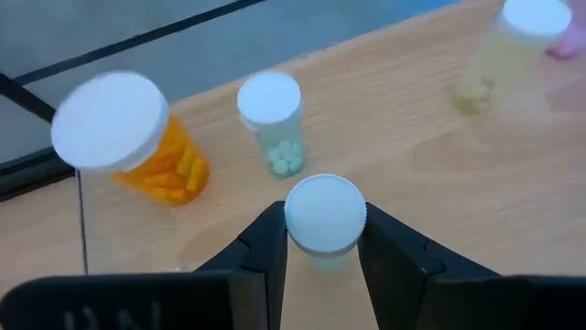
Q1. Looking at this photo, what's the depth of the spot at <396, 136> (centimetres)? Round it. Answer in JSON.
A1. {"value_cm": 18}

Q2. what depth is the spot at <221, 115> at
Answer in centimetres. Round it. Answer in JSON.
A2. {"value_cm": 19}

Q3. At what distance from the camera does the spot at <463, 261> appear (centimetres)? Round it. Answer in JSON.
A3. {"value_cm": 6}

